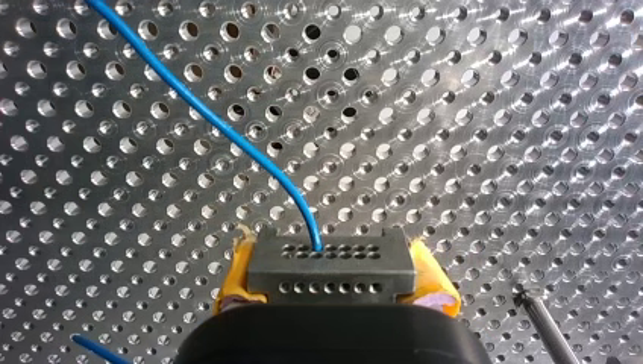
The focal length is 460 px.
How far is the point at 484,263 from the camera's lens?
28.2 centimetres

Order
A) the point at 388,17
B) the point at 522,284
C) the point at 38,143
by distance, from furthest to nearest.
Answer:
the point at 522,284
the point at 38,143
the point at 388,17

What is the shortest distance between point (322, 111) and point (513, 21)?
0.102 metres

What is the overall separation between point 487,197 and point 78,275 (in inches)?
10.05

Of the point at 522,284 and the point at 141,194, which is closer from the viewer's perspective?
the point at 141,194

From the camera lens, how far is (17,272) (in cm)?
28.9

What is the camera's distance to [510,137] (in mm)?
246

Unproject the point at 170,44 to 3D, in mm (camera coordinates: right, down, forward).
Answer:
(-76, -74, 227)

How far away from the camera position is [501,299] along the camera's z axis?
0.296 m

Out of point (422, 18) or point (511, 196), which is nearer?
point (422, 18)

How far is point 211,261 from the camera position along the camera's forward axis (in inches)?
11.19

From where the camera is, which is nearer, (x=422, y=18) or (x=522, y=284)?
(x=422, y=18)

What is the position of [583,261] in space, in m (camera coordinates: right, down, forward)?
(0.159, 0.041, 0.280)

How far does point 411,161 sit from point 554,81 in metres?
0.081

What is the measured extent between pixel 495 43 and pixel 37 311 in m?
0.325

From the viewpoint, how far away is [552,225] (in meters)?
0.269

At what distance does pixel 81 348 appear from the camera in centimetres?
31.8

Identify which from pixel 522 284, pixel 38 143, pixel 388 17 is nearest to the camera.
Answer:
pixel 388 17

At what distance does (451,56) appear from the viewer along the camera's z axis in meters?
0.228

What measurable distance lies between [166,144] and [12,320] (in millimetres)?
174

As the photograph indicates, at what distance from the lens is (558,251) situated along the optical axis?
10.91 inches

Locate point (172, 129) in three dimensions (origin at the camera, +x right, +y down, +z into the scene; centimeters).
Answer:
(-8.1, -3.5, 24.6)

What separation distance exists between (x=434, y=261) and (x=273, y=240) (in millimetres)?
47
